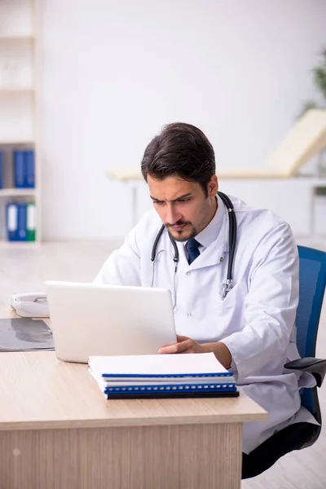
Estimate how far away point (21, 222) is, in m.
8.278
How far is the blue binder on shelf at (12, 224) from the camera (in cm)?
827.8
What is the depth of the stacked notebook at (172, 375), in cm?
202.1
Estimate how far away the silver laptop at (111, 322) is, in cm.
217.9
